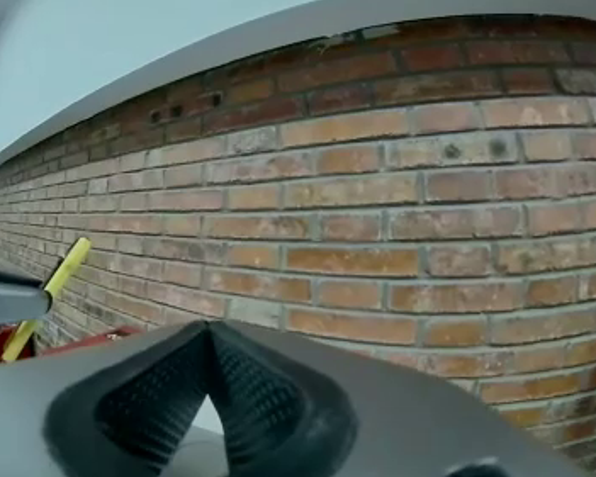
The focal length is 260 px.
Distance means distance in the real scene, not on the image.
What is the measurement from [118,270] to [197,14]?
666 millimetres

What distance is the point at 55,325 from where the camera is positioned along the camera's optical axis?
0.72 meters

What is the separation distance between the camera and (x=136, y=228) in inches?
22.42

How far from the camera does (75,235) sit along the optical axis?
64.5cm

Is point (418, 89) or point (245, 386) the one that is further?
point (418, 89)

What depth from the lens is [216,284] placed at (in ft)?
1.71

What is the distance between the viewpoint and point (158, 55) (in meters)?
0.36

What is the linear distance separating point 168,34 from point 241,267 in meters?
0.49

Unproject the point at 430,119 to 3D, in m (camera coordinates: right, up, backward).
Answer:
(0.230, 0.184, -0.402)

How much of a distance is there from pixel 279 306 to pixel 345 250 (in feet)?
0.52

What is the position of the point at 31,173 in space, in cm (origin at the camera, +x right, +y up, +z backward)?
(-121.2, 25.3, -74.0)

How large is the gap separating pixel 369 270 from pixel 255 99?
38.7 cm

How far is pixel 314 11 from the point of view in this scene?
0.31m

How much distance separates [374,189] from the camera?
43.7cm

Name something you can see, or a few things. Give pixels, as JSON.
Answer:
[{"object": "knife", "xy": [55, 277]}]

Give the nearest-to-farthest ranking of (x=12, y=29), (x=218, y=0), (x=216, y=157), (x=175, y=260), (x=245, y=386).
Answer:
(x=245, y=386) → (x=218, y=0) → (x=216, y=157) → (x=175, y=260) → (x=12, y=29)

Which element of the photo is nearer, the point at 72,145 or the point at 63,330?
the point at 72,145

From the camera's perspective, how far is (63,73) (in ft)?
1.47
